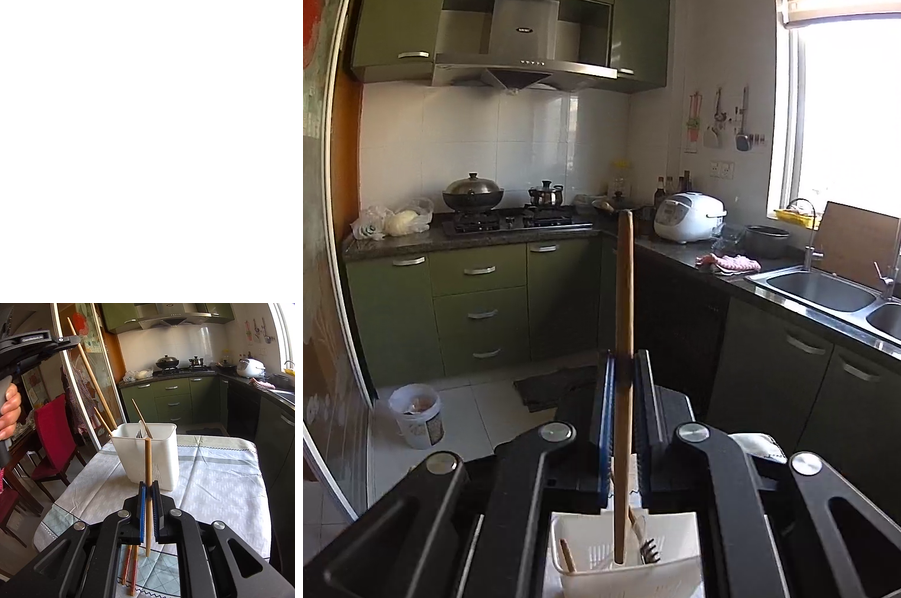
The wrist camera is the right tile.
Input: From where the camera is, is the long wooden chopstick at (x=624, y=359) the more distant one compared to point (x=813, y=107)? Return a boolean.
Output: false
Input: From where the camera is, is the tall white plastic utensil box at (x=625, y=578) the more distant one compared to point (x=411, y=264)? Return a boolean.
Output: false
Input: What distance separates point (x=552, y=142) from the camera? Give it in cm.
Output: 209.2 centimetres
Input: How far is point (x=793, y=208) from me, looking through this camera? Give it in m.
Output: 1.470 metres
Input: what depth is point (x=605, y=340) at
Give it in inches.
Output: 79.5 inches
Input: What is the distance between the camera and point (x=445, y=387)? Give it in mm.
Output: 1770 millimetres
